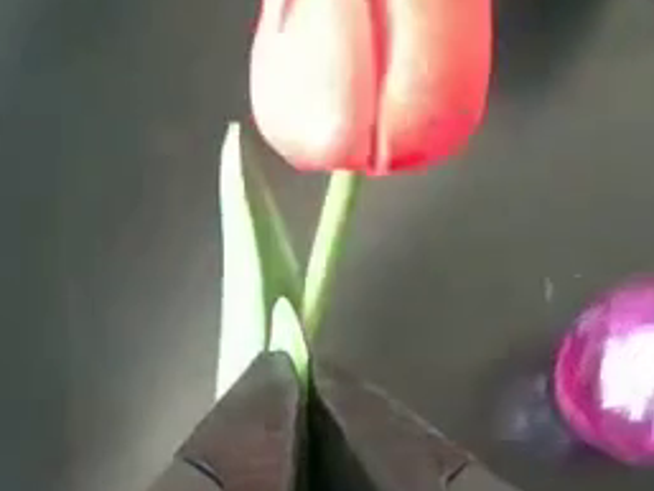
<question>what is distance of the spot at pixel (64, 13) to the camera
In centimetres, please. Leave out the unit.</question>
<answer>30.6</answer>
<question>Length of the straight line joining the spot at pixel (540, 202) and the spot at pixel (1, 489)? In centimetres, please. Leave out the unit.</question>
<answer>23.3</answer>
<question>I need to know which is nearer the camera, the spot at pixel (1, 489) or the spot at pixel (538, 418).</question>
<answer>spot at pixel (1, 489)</answer>
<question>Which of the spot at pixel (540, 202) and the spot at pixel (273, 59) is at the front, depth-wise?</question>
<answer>spot at pixel (273, 59)</answer>
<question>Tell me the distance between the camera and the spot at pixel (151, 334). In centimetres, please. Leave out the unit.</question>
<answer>27.2</answer>
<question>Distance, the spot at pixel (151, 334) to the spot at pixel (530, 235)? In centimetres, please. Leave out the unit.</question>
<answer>15.9</answer>
